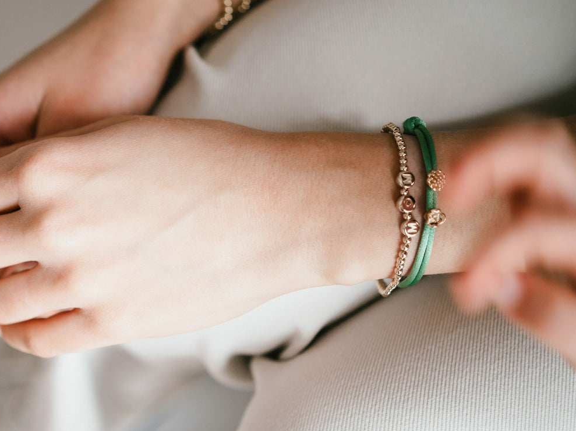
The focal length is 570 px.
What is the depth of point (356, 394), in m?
0.21
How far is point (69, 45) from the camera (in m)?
0.27
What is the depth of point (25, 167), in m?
0.21
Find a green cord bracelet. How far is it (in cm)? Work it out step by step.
Location: (430, 199)
Edge pixels: (416, 282), (424, 122)
Apparent size = √((424 - 416)² + (282 - 122)²) = 160 px
True size ≈ 5.8 cm
Depth = focal length × true size / apparent size = 570 × 5.8 / 160 = 20.7 cm
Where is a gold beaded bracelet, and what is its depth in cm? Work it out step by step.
Location: (404, 210)
Edge pixels: (395, 288), (398, 127)
Apparent size = √((398 - 395)² + (288 - 127)²) = 161 px
True size ≈ 5.8 cm
Depth = focal length × true size / apparent size = 570 × 5.8 / 161 = 20.5 cm
